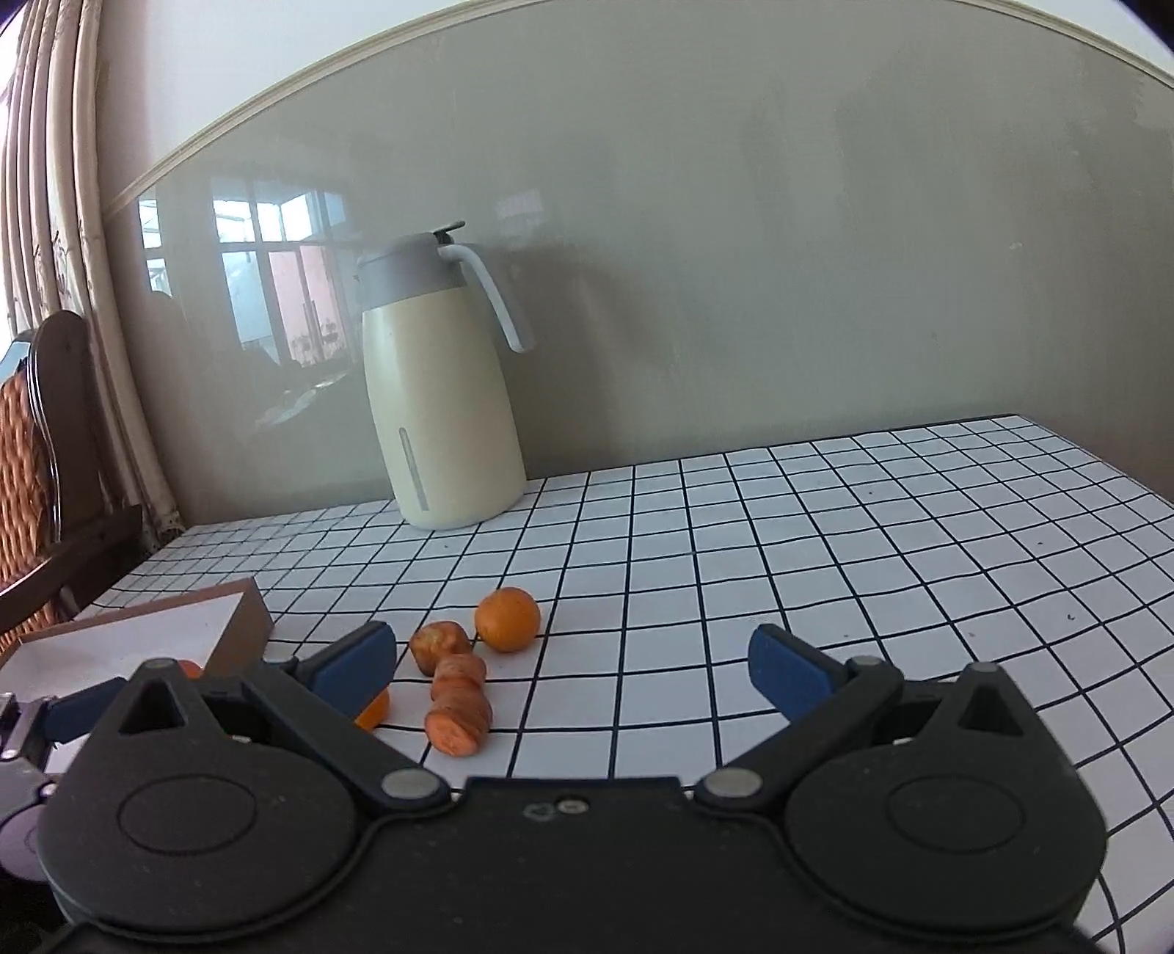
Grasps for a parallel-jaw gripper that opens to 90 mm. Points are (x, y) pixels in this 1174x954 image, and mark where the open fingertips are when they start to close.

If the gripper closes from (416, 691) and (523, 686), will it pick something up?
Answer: Yes

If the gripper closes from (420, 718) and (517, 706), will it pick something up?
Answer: Yes

